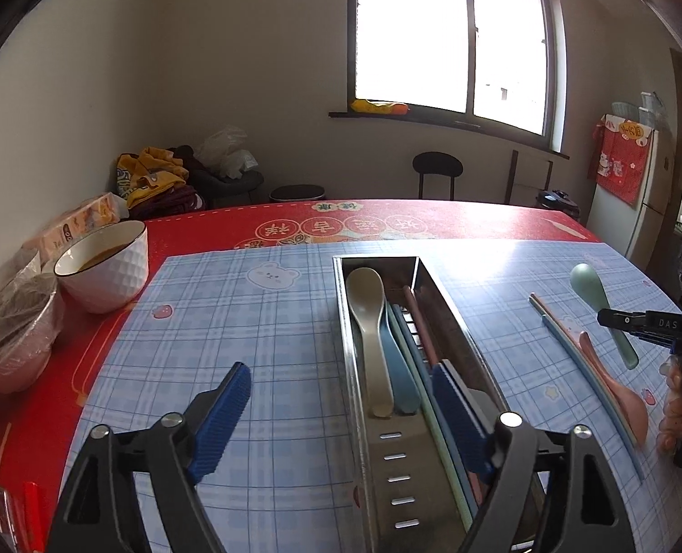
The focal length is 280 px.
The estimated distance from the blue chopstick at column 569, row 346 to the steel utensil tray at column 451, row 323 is 15.0 cm.
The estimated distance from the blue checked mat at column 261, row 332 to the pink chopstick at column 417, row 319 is 14.5 cm.
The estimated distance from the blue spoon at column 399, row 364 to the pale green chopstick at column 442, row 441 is 6.4 cm.
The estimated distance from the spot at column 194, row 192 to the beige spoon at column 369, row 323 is 72.0 cm.
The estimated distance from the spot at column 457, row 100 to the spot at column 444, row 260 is 135.1 cm.
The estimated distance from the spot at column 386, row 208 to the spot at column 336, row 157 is 75.8 cm.
